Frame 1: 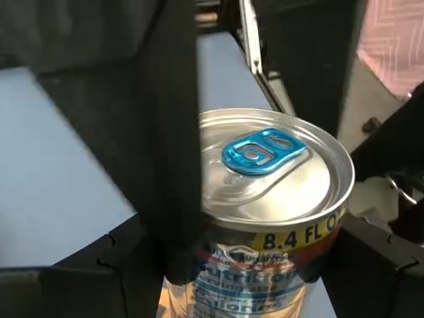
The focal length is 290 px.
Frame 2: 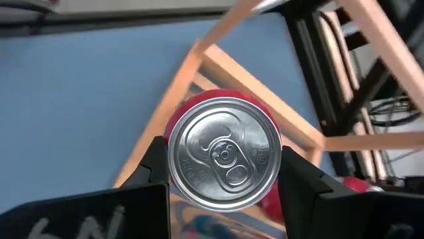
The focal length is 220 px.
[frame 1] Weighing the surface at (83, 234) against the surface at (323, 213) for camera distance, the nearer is the surface at (323, 213).
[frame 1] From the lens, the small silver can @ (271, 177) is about 8.9 centimeters away.
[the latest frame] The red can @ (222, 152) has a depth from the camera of 9.4 centimeters.
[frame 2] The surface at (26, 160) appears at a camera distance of 16.6 centimeters.
